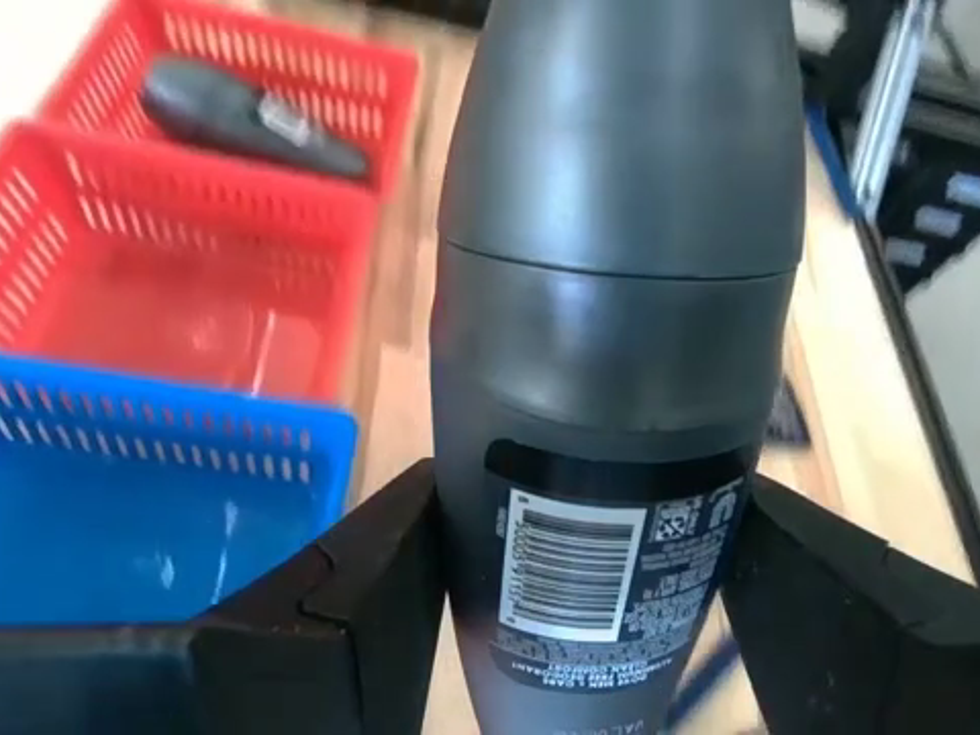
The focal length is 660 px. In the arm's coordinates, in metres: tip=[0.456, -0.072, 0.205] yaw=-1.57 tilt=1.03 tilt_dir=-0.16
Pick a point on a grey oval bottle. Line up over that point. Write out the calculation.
Grey oval bottle: pixel (615, 286)
Spot straight below the gripper: (579, 488)
Offset right in the picture ≈ -0.014 m (measured parallel to the ground, though from here the point appears right of the landing spot)
Offset up in the picture ≈ -0.005 m (measured parallel to the ground, though from here the point appears above the landing spot)
Picture right, in the arm's axes = (cos(yaw), sin(yaw)) = (cos(-1.57), sin(-1.57)) = (0.001, -1.000)
Picture up, in the arm's axes = (-sin(yaw), cos(yaw)) = (1.000, 0.001)
Move = offset right × picture right + offset up × picture up = -0.014 × (0.001, -1.000) + (-0.005) × (1.000, 0.001) = (-0.005, 0.014) m
Goal = tip + move = (0.456, -0.072) + (-0.005, 0.014) = (0.451, -0.058) m
Distance to move = √((-0.005)² + 0.014²) = 0.015 m
Lined up before the move (within 0.02 m)? 0.015 < 0.02, so yes
